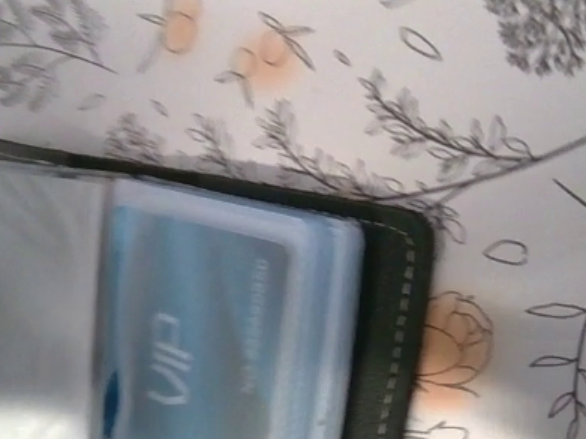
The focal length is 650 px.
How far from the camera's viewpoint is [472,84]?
4.26 inches

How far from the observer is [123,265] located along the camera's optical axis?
150 mm

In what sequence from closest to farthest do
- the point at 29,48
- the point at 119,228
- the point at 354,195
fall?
the point at 354,195 → the point at 119,228 → the point at 29,48

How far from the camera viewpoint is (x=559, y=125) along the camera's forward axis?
0.100 metres

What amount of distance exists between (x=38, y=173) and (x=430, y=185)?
0.334 feet

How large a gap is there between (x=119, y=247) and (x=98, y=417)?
0.045 meters

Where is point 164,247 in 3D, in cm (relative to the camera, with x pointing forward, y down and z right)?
(14.0, 0.6, -2.8)

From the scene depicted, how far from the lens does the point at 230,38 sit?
0.466ft

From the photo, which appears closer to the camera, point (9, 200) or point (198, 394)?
point (198, 394)

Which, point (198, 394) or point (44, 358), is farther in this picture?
point (44, 358)

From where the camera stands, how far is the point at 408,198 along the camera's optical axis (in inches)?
4.58

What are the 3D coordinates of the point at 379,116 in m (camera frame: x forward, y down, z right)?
(0.119, -0.019, 0.016)

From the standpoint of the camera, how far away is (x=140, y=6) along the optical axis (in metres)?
0.161

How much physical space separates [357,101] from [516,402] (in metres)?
0.061

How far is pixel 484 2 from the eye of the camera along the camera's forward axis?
0.107 metres

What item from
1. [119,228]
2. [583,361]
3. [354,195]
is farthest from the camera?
[119,228]

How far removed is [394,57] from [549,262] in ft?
0.148

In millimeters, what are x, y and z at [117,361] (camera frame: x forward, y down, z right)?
(153, 34, -42)

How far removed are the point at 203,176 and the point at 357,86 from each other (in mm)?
43

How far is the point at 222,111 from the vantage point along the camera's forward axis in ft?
0.472

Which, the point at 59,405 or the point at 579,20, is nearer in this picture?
the point at 579,20

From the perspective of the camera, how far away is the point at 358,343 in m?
0.116
